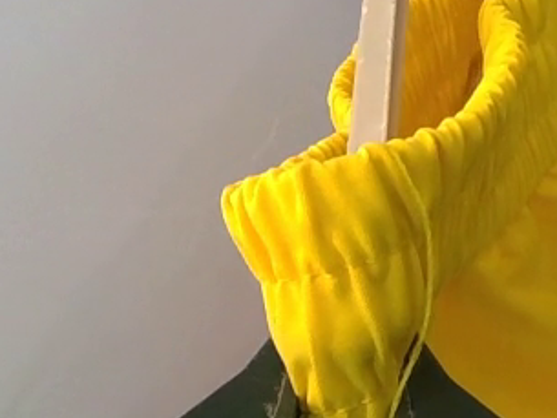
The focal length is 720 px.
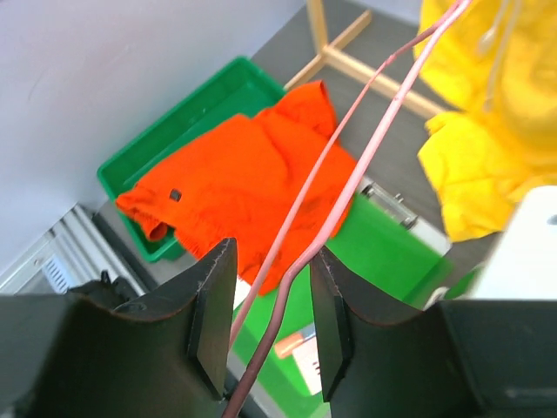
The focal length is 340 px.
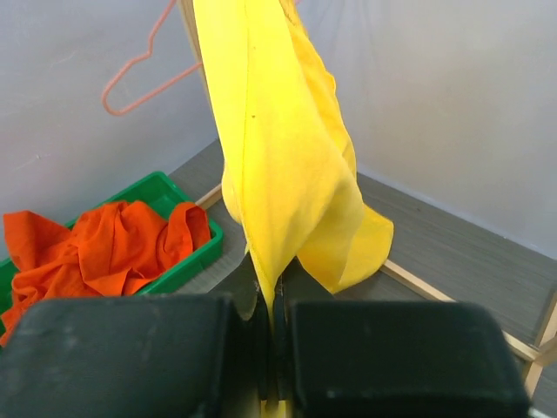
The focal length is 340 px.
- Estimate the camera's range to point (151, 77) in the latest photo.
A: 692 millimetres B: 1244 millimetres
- A
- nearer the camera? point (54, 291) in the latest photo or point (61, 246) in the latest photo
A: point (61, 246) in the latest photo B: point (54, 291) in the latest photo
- B
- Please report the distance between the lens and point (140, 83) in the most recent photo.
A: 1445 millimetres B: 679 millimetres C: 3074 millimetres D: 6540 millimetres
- B
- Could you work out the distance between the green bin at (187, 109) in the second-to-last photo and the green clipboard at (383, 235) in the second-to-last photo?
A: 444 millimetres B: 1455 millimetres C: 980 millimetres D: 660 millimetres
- A
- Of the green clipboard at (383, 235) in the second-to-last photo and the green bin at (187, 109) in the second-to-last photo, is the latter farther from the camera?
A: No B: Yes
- B
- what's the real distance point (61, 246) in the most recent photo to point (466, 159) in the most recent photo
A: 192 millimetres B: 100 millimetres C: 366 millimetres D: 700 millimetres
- D
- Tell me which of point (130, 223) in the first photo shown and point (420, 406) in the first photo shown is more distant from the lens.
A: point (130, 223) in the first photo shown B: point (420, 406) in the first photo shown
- A
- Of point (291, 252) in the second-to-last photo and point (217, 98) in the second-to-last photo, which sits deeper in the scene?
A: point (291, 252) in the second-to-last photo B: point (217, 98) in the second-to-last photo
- B
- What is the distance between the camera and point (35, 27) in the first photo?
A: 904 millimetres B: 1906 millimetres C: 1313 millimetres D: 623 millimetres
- D
